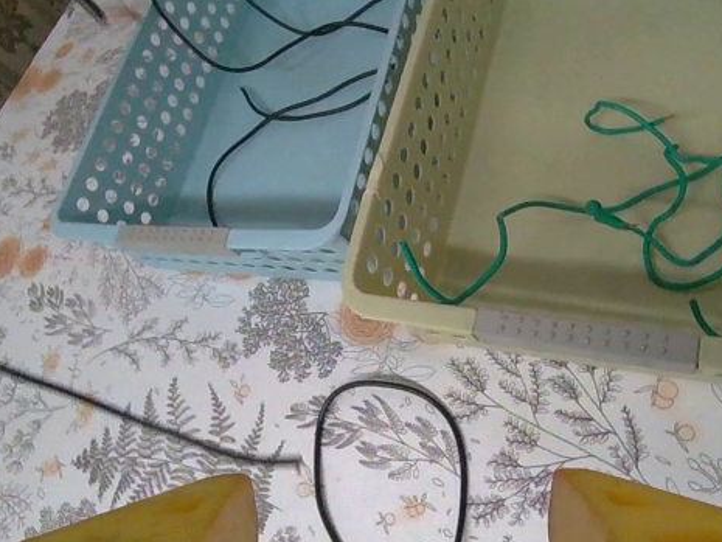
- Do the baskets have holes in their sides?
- Yes, they do.
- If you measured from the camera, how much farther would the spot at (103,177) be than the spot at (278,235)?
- 11.1 cm
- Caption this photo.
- A gripper reaches toward black wires lying in front of two plastic baskets that hold black and green wires.
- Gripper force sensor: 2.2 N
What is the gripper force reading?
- The gripper force sensor reads 2.2 N.
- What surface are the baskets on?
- A white cloth with a plant print.
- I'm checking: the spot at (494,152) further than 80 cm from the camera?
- No
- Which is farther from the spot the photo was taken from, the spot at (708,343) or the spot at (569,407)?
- The spot at (569,407)
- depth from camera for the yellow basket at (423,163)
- 31.4 cm
